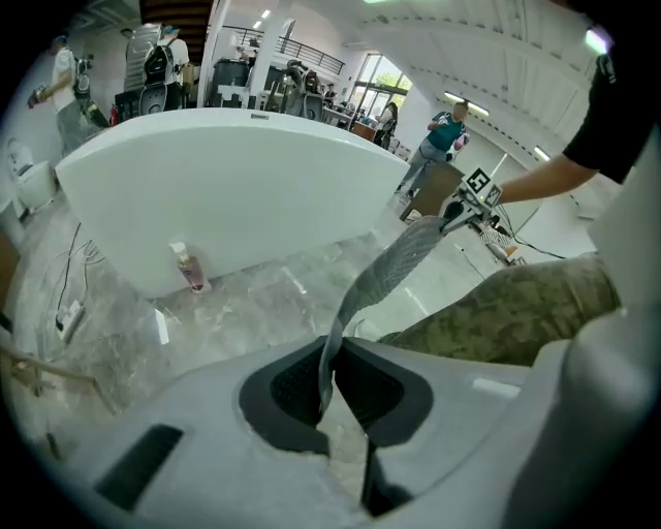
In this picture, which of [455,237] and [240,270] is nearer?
[240,270]

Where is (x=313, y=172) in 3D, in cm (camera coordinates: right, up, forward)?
(-5.8, 30.2, 48.8)

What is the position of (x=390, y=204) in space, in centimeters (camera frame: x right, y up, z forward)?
(75.8, 71.3, 182.7)

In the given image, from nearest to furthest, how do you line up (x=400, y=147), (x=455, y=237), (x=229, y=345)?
1. (x=229, y=345)
2. (x=455, y=237)
3. (x=400, y=147)

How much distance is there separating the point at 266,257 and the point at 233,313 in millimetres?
286

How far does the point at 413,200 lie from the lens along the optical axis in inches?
56.42

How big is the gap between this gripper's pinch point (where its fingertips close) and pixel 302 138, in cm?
48.6

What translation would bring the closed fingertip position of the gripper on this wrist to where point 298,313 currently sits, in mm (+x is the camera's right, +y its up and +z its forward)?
(-139, -167, 512)

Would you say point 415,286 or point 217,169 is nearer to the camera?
point 217,169

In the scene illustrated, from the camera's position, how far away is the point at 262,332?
0.525m

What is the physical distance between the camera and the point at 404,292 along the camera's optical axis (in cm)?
90.6

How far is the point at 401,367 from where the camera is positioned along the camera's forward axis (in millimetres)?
64

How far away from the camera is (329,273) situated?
0.813 m

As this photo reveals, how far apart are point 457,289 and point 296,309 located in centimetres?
136.6

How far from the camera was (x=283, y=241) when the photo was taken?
2.232 feet

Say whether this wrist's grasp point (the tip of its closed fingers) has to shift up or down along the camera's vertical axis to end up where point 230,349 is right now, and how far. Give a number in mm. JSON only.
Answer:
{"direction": "down", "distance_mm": 256}

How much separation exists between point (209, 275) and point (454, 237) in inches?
114.10

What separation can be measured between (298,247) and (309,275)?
15.5 cm

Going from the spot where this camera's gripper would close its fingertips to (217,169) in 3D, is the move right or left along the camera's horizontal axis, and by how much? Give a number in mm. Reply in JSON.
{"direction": "left", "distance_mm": 288}

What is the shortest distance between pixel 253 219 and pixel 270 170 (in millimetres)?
177

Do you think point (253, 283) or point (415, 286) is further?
point (415, 286)

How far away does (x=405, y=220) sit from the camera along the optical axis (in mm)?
1659

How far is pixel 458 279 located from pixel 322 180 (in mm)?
1546

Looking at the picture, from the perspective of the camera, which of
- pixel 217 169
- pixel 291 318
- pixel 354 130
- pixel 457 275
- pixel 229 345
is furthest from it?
pixel 354 130

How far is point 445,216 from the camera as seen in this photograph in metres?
0.382

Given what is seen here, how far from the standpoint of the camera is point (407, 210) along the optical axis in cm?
151.6

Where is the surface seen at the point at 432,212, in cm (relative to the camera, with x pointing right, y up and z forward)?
(98.5, 47.0, 132.3)
